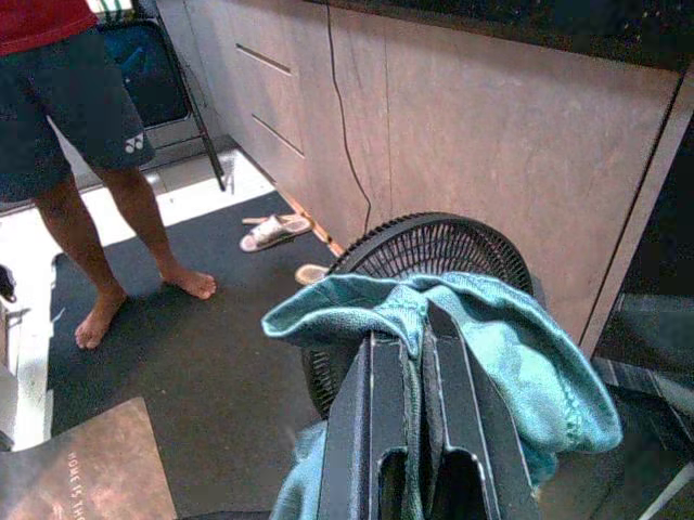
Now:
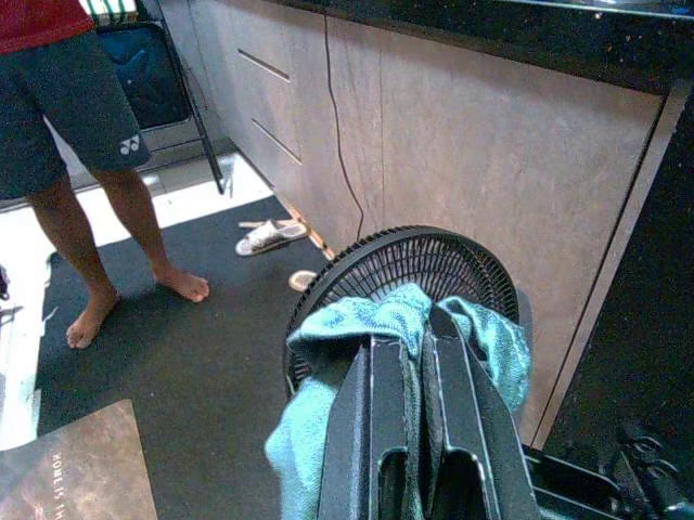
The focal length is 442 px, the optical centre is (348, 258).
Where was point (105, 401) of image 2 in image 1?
[117, 399]
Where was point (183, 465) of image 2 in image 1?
[199, 460]
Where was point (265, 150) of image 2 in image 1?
[266, 145]
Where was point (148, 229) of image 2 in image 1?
[152, 227]
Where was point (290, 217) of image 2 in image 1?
[293, 212]
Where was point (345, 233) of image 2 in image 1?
[351, 226]
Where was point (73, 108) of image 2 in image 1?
[76, 107]
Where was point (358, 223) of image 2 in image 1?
[365, 215]
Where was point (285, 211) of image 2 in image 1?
[288, 206]
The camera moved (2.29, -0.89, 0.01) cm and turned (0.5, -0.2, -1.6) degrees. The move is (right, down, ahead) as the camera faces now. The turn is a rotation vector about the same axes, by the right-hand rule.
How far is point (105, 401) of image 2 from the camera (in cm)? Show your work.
Match in image 1: (117, 399)
Lens distortion: small
Without the rotation = (117, 399) rotated by (-0.5, 0.2, 1.6) degrees = (114, 396)
Parallax in x = 114 - 105 = 9 px, too small to triangulate
Depth ~ 102.5 cm
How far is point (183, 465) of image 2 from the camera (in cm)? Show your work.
Match in image 1: (199, 460)
Lens distortion: small
Without the rotation = (199, 460) rotated by (-0.5, 0.2, 1.6) degrees = (194, 460)
Parallax in x = 194 - 183 = 11 px
Pixels from centre = 194 - 348 = -154 px
Depth = (focal length * move right - pixels from centre * move ahead) / parallax = (442 * 2.29 - (-154) * 0.01) / 11 = (1012.18 - (-1.54)) / 11 = 1013.72 / 11 = 92.2 cm
